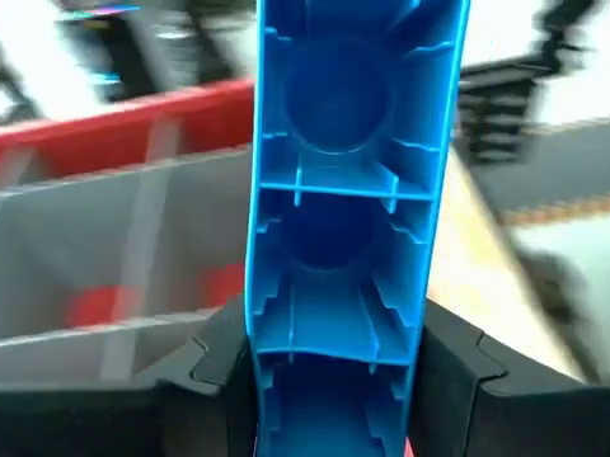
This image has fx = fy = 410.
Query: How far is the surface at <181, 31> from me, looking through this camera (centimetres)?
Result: approximately 64.2 centimetres
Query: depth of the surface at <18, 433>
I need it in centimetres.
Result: approximately 3.4 centimetres
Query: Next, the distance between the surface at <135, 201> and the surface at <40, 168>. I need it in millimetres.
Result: approximately 163 millimetres
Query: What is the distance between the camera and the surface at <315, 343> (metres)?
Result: approximately 0.081 metres
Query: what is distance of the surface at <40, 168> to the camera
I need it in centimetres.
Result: approximately 51.0 centimetres
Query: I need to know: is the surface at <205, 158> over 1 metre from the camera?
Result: nope
